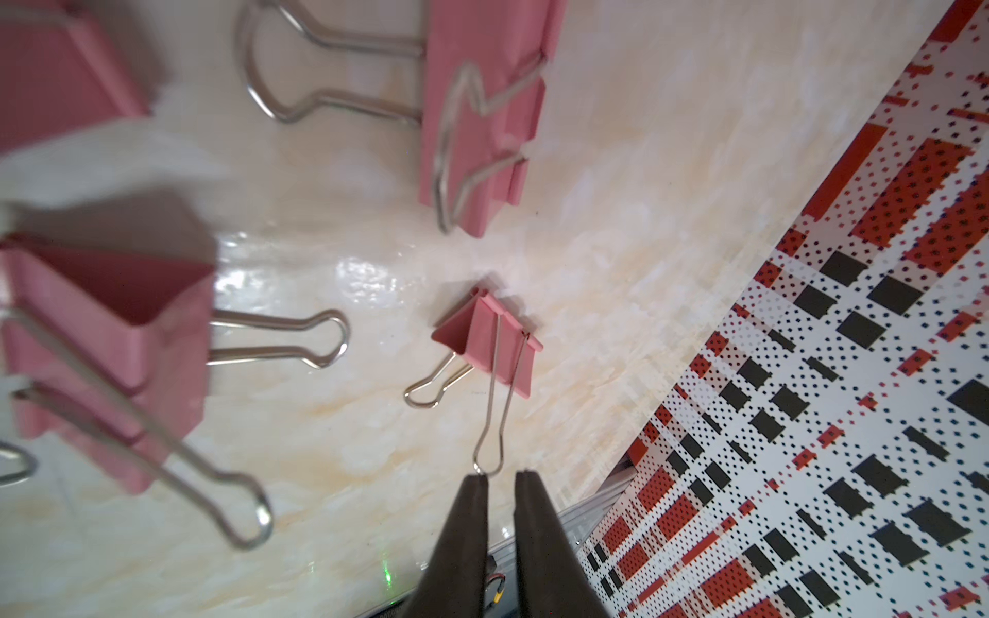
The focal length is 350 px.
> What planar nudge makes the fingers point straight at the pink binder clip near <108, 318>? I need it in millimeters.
Left: 73 mm, then up: 57 mm.
